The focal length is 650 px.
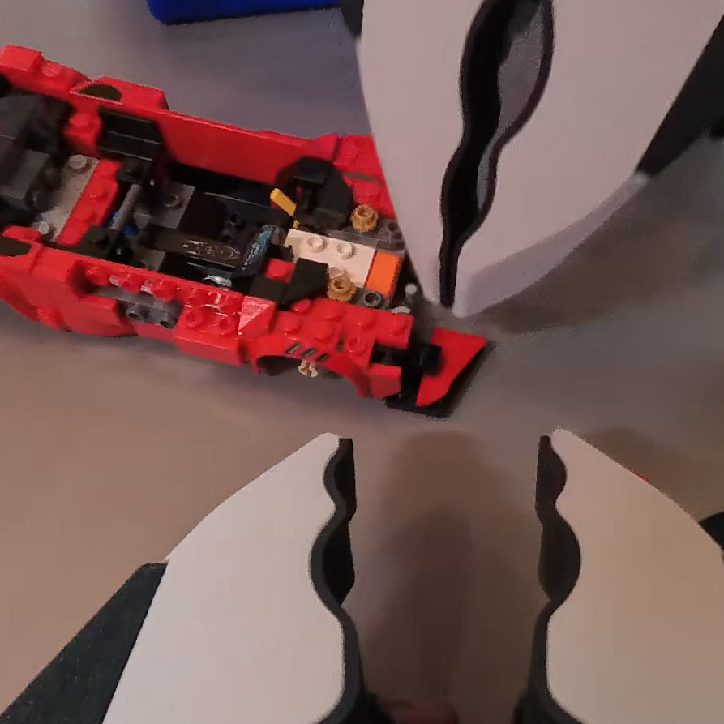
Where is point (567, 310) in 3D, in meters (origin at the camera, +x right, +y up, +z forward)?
(0.063, 0.014, 0.196)

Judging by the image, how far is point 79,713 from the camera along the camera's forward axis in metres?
0.070

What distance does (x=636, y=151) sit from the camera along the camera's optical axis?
115 millimetres

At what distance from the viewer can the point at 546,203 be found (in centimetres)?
12.8

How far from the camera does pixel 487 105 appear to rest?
136mm

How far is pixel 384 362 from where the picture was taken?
169 mm

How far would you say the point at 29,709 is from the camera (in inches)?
2.82

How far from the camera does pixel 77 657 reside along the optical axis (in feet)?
0.257

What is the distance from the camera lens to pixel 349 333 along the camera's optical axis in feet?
0.547

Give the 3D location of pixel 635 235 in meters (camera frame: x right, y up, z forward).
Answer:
(0.089, 0.038, 0.210)

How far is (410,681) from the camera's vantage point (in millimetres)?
142
